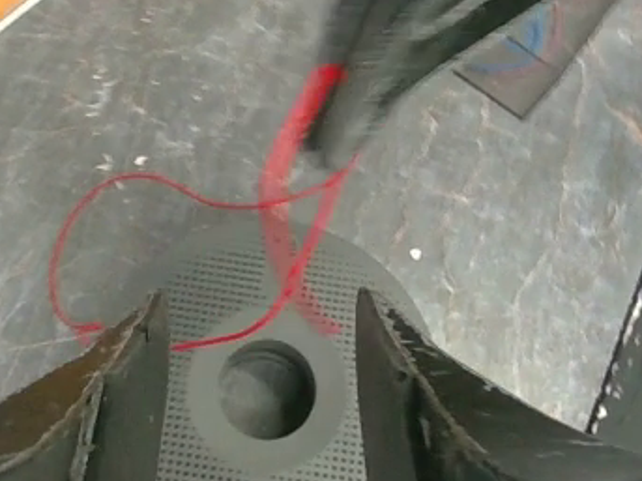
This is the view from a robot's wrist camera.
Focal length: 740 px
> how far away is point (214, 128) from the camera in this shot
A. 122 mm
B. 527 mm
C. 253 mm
B
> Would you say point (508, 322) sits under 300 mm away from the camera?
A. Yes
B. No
B
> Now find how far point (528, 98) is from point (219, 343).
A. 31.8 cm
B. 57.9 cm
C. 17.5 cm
A
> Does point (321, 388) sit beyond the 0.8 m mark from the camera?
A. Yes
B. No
B
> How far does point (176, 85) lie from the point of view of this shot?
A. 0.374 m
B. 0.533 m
B
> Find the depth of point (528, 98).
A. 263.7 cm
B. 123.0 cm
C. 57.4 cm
C
